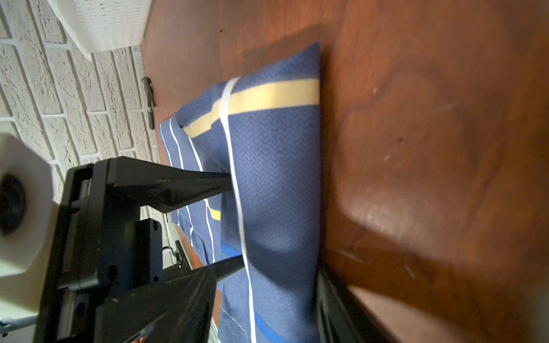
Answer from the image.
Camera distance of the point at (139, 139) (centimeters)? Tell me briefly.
The point at (139, 139) appears at a camera distance of 68.5 cm.
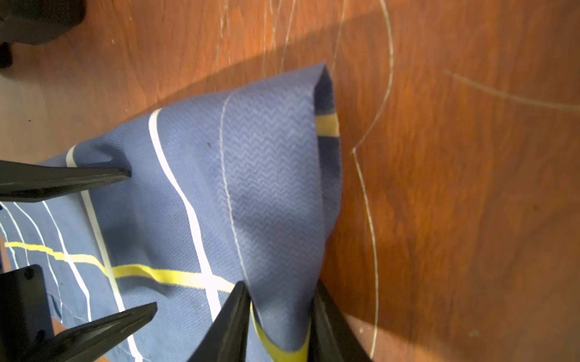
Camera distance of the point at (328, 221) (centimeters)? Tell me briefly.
The point at (328, 221) appears at a camera distance of 8.0 cm.
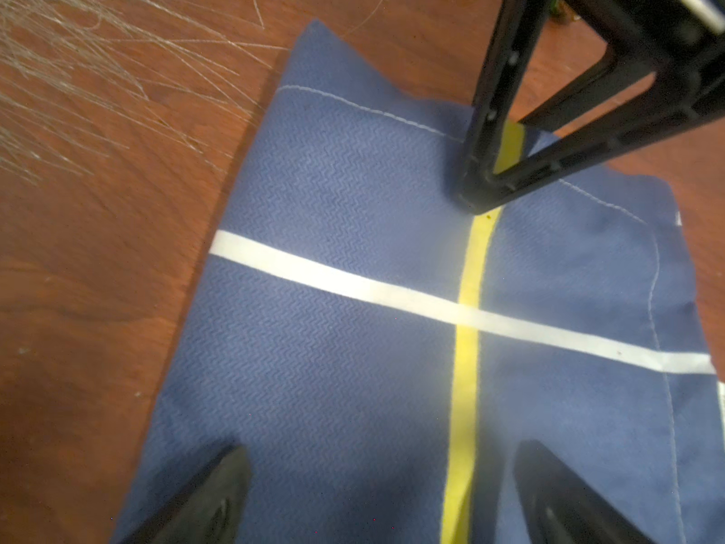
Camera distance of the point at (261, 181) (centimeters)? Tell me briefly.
The point at (261, 181) appears at a camera distance of 12.3 cm.
